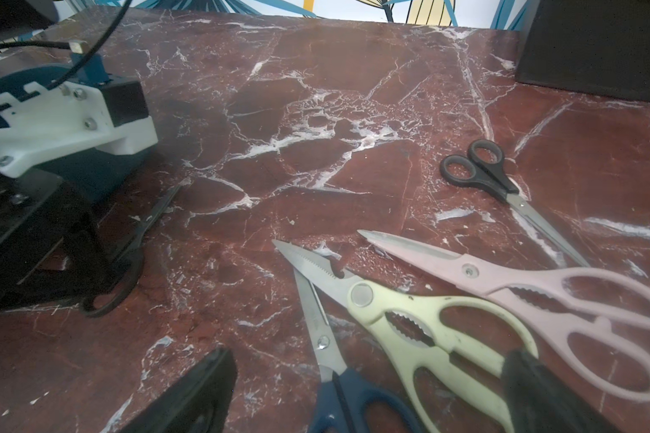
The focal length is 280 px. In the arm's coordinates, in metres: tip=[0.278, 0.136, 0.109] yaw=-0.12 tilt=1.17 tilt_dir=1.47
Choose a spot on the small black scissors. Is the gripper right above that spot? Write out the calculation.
Small black scissors: pixel (485, 175)
Where the gripper would land: (374, 404)
Gap right in the picture ≈ 0.102 m
Gap up in the picture ≈ 0.161 m
Picture right, in the arm's axes = (cos(yaw), sin(yaw)) = (cos(-0.12), sin(-0.12)) = (0.993, -0.120)
Picture up, in the arm's axes = (-sin(yaw), cos(yaw)) = (0.120, 0.993)
Move = gap right × picture right + gap up × picture up = 0.102 × (0.993, -0.120) + 0.161 × (0.120, 0.993) = (0.121, 0.148) m
New position = tip + move = (0.278, 0.136) + (0.121, 0.148) = (0.399, 0.284) m
Length of the move = √(0.121² + 0.148²) = 0.191 m
Lined up (within 0.02 m)? 0.191 ≥ 0.02, so no
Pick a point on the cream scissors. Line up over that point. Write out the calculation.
Cream scissors: pixel (427, 328)
Where the gripper would land: (374, 404)
Gap right in the picture ≈ 0.035 m
Gap up in the picture ≈ 0.038 m
Picture right, in the arm's axes = (cos(yaw), sin(yaw)) = (cos(-0.12), sin(-0.12)) = (0.993, -0.120)
Picture up, in the arm's axes = (-sin(yaw), cos(yaw)) = (0.120, 0.993)
Move = gap right × picture right + gap up × picture up = 0.035 × (0.993, -0.120) + 0.038 × (0.120, 0.993) = (0.039, 0.034) m
New position = tip + move = (0.278, 0.136) + (0.039, 0.034) = (0.317, 0.170) m
Length of the move = √(0.039² + 0.034²) = 0.052 m
Lined up already (within 0.02 m)? 0.052 ≥ 0.02, so no
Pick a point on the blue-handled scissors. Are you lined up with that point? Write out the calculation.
Blue-handled scissors: pixel (340, 389)
Where the gripper would land: (374, 404)
Gap right in the picture ≈ -0.020 m
Gap up in the picture ≈ 0.007 m
Picture right, in the arm's axes = (cos(yaw), sin(yaw)) = (cos(-0.12), sin(-0.12)) = (0.993, -0.120)
Picture up, in the arm's axes = (-sin(yaw), cos(yaw)) = (0.120, 0.993)
Move = gap right × picture right + gap up × picture up = -0.020 × (0.993, -0.120) + 0.007 × (0.120, 0.993) = (-0.019, 0.009) m
New position = tip + move = (0.278, 0.136) + (-0.019, 0.009) = (0.259, 0.145) m
Length of the move = √((-0.019)² + 0.009²) = 0.021 m
Lined up (within 0.02 m)? 0.021 ≥ 0.02, so no
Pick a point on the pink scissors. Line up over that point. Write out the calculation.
Pink scissors: pixel (537, 293)
Where the gripper would land: (374, 404)
Gap right in the picture ≈ 0.116 m
Gap up in the picture ≈ 0.062 m
Picture right, in the arm's axes = (cos(yaw), sin(yaw)) = (cos(-0.12), sin(-0.12)) = (0.993, -0.120)
Picture up, in the arm's axes = (-sin(yaw), cos(yaw)) = (0.120, 0.993)
Move = gap right × picture right + gap up × picture up = 0.116 × (0.993, -0.120) + 0.062 × (0.120, 0.993) = (0.123, 0.048) m
New position = tip + move = (0.278, 0.136) + (0.123, 0.048) = (0.401, 0.184) m
Length of the move = √(0.123² + 0.048²) = 0.132 m
Lined up already (within 0.02 m)? 0.132 ≥ 0.02, so no
